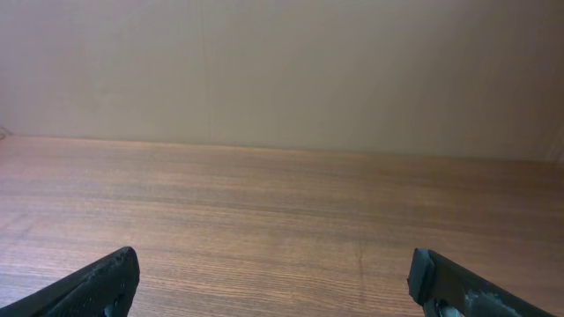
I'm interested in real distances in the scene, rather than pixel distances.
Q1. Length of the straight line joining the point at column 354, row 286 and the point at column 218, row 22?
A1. Estimated: 0.495 m.

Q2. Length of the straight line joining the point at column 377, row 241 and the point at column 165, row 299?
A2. Estimated: 0.258 m.

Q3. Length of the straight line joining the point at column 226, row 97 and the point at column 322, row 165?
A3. Estimated: 0.245 m.

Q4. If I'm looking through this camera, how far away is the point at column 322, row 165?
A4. 0.560 m or so.

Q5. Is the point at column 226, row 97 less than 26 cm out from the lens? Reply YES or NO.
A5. NO.

